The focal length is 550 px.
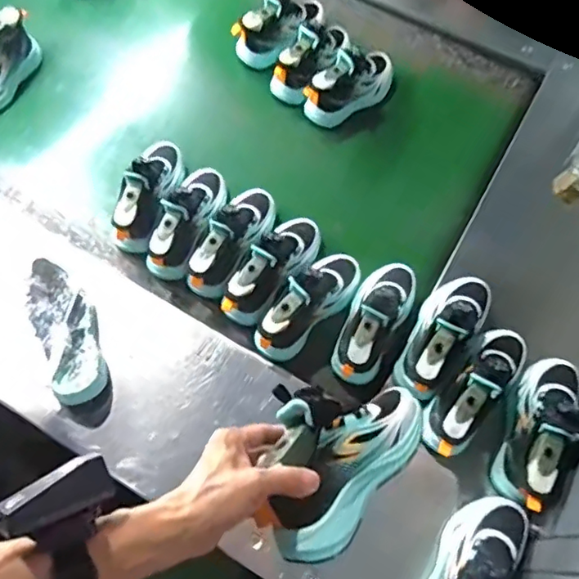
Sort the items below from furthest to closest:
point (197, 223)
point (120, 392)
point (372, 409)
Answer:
point (197, 223), point (120, 392), point (372, 409)

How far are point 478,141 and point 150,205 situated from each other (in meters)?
0.57

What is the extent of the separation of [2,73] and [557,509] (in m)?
1.10

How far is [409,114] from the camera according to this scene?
1010mm

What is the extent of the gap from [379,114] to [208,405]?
621 mm

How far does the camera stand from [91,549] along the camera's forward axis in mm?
370

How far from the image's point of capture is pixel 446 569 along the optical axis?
65.1 centimetres

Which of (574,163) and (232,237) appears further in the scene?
(232,237)

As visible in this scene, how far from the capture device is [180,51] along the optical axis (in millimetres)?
1290

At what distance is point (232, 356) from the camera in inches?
31.45

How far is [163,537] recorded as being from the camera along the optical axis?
395mm

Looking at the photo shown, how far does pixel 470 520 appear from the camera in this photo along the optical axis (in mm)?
687

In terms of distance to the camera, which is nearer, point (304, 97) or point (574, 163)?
point (574, 163)

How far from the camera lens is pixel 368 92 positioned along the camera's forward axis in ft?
3.34

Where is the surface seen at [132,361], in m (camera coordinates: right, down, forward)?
(-0.222, 0.102, 0.780)

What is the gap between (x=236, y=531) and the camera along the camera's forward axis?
2.286ft

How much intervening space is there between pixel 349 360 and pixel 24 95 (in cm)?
77.3

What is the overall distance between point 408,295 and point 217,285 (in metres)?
0.29

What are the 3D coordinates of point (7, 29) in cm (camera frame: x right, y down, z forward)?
(-49.0, -45.2, 96.4)

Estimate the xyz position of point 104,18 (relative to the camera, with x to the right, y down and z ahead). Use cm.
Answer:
(-37.9, -55.5, 113.4)

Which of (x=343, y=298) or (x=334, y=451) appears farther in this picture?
(x=343, y=298)

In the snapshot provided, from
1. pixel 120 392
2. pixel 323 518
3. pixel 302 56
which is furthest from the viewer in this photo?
pixel 302 56

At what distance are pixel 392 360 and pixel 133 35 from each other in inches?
34.78
